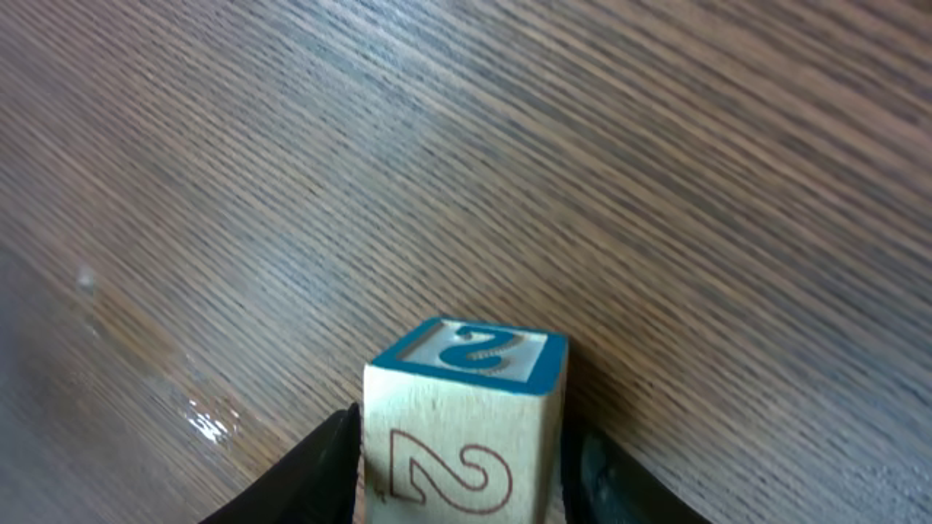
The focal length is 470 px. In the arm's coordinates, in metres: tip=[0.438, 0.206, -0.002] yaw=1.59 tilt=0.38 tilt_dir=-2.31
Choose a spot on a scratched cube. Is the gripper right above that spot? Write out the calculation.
Scratched cube: at (463, 383)
Going straight down, the gripper lands at: (460, 434)
Offset right in the picture ≈ 0.006 m
Offset up in the picture ≈ 0.021 m
Picture right, in the arm's axes = (cos(yaw), sin(yaw)) = (cos(1.59), sin(1.59)) = (-0.019, 1.000)
Picture up, in the arm's axes = (-sin(yaw), cos(yaw)) = (-1.000, -0.019)
Move = offset right * picture right + offset up * picture up = 0.006 * (-0.019, 1.000) + 0.021 * (-1.000, -0.019) = (-0.021, 0.006) m
Target = tip + move = (0.438, 0.206) + (-0.021, 0.006) = (0.417, 0.212) m
Length of the move = sqrt((-0.021)^2 + 0.006^2) = 0.022 m
Lined up (within 0.02 m)? 0.022 >= 0.02, so no
